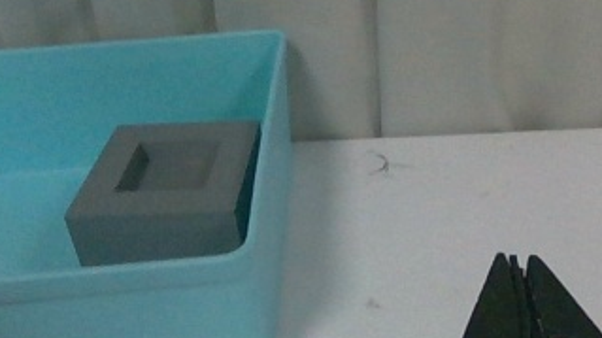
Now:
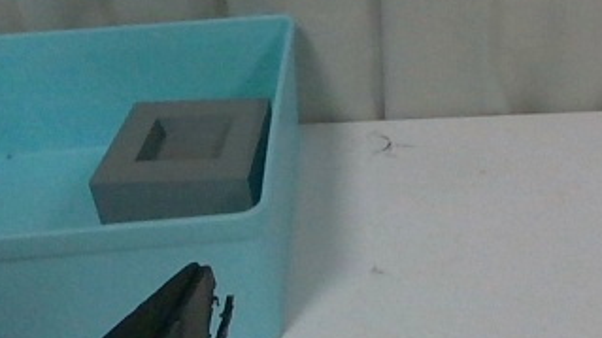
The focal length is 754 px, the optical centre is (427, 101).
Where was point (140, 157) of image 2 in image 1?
[121, 187]
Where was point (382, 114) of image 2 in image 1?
[378, 131]
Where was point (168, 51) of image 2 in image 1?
[154, 69]
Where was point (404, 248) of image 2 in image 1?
[403, 278]
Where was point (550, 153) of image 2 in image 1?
[555, 174]
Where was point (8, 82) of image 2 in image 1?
out of view
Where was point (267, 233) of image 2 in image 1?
[254, 273]
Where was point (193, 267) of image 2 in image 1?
on the gripper
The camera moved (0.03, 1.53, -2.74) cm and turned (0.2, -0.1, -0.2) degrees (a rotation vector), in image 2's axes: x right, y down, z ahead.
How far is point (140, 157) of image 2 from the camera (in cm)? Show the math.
Match in image 1: (121, 187)
Lens distortion: small
Corrected for the turn = (121, 187) rotated by (-0.2, 0.1, 0.2) degrees = (122, 189)
Disparity in y = 189 - 157 = 32 px
Pixels from centre = 189 - 101 = 88 px
Depth = (focal length · move down - pixels from centre · move ahead) / disparity = (754 · 1.53 - 88 · (-2.74)) / 32 = (1153.62 - (-241.12)) / 32 = 1394.74 / 32 = 43.6 cm
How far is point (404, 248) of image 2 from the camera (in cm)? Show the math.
Match in image 1: (403, 278)
Lens distortion: small
Corrected for the turn = (403, 278) rotated by (-0.2, 0.1, 0.2) degrees = (404, 281)
Disparity in y = 281 - 248 = 33 px
Pixels from centre = 281 - 101 = 180 px
Depth = (focal length · move down - pixels from centre · move ahead) / disparity = (754 · 1.53 - 180 · (-2.74)) / 33 = (1153.62 - (-493.2)) / 33 = 1646.82 / 33 = 49.9 cm
